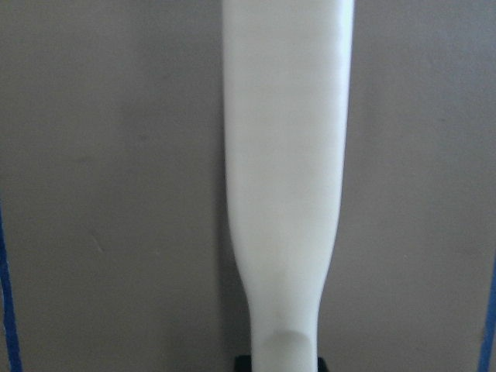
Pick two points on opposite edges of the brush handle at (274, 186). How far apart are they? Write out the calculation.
Actual span: about 4.1 cm
Opposite edges: (227, 186), (341, 186)
Apparent span = 341 - 227 = 114 px
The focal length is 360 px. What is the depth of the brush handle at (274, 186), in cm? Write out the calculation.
Depth = focal length * actual span / apparent span = 360 * 4.1 / 114 = 12.9 cm
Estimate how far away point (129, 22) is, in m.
0.254
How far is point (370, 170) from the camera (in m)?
0.283
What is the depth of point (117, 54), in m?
0.258
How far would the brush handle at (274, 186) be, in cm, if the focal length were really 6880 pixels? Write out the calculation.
Depth = focal length * actual span / apparent span = 6880 * 4.1 / 114 = 247.4 cm
